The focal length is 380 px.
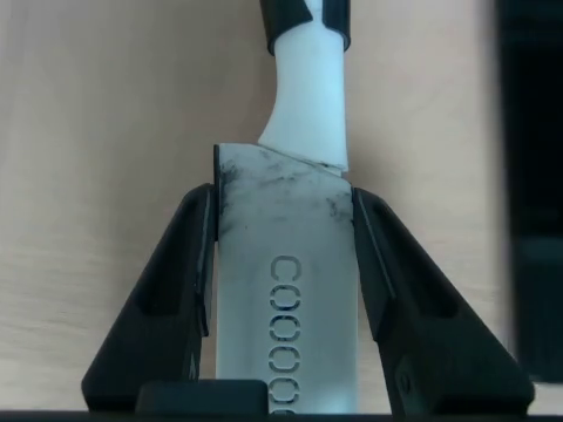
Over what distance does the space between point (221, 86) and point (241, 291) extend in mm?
87

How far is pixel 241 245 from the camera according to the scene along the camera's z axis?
119 millimetres

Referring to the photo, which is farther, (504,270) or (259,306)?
(504,270)

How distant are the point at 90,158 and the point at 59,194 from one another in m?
0.018

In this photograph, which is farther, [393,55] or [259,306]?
[393,55]

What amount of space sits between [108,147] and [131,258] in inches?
1.80

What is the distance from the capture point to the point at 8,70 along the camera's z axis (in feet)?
0.489

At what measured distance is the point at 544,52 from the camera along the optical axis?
174mm

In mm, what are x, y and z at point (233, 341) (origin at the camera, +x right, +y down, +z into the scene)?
(-15, 39, 114)

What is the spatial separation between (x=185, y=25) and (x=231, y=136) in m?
0.055

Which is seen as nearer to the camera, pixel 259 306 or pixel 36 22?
pixel 259 306

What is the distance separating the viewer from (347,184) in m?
0.131

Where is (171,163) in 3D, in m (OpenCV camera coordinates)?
(-0.044, -0.019, 0.148)

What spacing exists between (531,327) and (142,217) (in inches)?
6.06

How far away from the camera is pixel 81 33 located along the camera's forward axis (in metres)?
0.156

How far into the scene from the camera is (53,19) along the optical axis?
15.6cm

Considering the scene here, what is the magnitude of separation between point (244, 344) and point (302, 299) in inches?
0.86

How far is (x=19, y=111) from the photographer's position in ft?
0.480

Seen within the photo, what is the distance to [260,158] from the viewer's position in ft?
0.411

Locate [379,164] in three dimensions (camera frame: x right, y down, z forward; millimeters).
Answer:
(39, -19, 157)

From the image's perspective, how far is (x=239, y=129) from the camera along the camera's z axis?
154 millimetres
